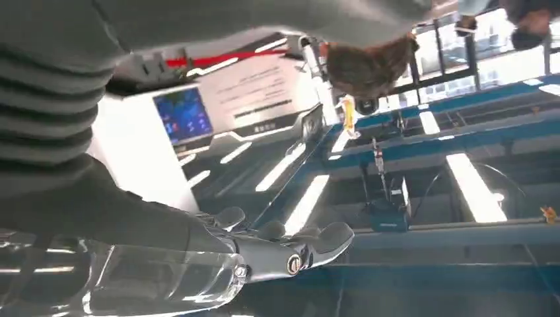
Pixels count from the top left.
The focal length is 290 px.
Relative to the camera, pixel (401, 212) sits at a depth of 1.82 m.
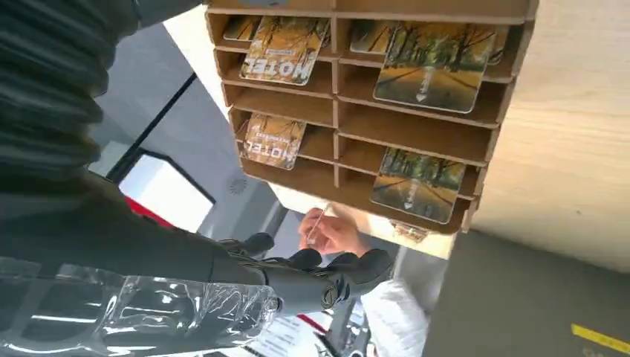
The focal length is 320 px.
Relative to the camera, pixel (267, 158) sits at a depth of 0.26 m.
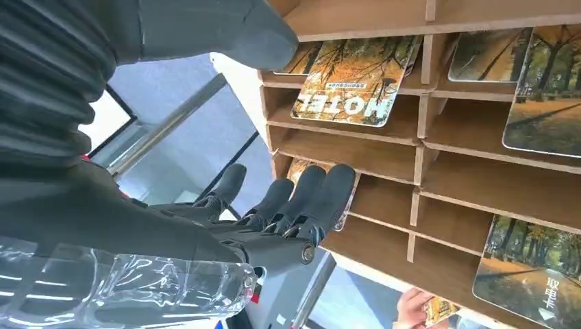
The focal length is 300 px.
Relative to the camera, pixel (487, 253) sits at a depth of 0.14 m.
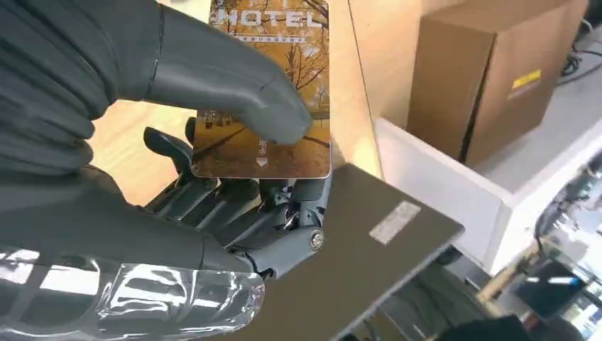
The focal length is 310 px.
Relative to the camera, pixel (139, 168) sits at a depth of 0.35 m.
